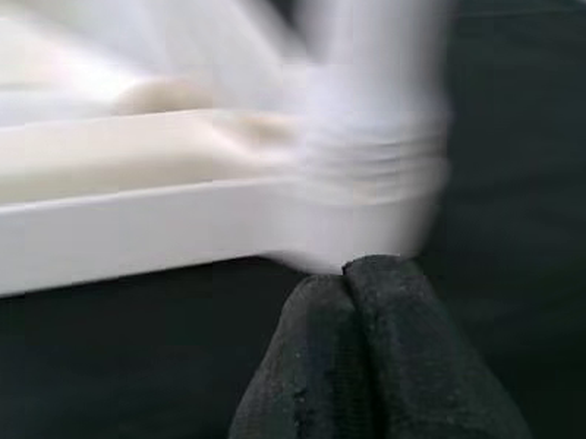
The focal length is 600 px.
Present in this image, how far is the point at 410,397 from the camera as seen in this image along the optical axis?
0.063 metres

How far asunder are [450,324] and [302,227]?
0.135 meters

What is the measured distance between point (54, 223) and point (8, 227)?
0.014 meters

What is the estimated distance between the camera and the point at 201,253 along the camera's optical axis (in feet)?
0.716

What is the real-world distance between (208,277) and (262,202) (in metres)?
0.036

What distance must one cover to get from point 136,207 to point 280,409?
0.149 meters

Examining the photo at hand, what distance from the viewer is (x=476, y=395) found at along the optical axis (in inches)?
2.49

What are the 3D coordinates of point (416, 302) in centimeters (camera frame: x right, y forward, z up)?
(1.6, 7.7, -1.1)

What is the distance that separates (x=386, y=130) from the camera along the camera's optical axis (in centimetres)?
18.2

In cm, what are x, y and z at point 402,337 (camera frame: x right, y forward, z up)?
(1.3, 7.0, -1.4)

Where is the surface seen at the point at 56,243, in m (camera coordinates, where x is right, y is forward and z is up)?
(-0.078, 0.201, -0.008)

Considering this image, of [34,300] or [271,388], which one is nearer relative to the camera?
[271,388]

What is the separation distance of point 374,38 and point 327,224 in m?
0.063

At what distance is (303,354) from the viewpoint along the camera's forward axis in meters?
0.070

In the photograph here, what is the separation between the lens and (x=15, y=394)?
0.603 feet

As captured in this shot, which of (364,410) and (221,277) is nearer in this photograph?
(364,410)

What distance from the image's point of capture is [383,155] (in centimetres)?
18.5

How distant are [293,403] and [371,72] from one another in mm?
130

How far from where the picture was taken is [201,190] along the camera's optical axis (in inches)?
8.04

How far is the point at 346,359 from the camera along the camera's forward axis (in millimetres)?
70

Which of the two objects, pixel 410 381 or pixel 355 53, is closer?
pixel 410 381
